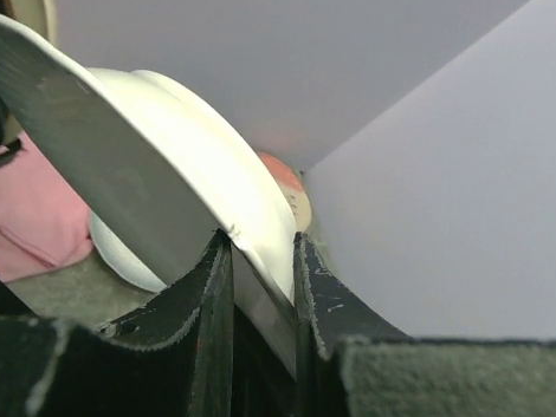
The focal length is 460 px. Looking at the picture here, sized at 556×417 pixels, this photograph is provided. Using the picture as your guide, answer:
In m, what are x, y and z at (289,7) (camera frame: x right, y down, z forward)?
(0.019, -0.330, 0.744)

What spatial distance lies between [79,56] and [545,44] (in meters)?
0.830

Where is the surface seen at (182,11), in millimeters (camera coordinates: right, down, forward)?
(-146, -303, 698)

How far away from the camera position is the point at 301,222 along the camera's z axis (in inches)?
40.90

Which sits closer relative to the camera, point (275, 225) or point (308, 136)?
point (275, 225)

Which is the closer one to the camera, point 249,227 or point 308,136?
point 249,227

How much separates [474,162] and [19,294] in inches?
31.70

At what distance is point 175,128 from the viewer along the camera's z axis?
6.05 inches

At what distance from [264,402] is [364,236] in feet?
2.805

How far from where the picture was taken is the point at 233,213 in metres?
0.145

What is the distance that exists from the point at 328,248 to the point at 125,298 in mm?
577

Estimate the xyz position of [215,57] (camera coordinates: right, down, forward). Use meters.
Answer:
(-0.107, -0.263, 0.795)

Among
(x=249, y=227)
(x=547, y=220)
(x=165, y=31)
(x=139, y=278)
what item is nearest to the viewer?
(x=249, y=227)

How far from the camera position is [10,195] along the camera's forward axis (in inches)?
22.71

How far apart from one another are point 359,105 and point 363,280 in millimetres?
391

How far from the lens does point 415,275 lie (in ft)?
3.143

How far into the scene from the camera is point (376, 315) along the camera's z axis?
0.270 feet

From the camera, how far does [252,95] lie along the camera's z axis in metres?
0.901

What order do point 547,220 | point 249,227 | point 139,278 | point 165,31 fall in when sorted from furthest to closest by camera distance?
point 547,220 > point 165,31 > point 139,278 > point 249,227

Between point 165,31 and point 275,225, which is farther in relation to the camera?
point 165,31

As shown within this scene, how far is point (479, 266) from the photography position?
2.863ft

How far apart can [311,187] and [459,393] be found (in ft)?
3.803

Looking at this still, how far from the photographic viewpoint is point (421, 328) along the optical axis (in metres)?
0.934
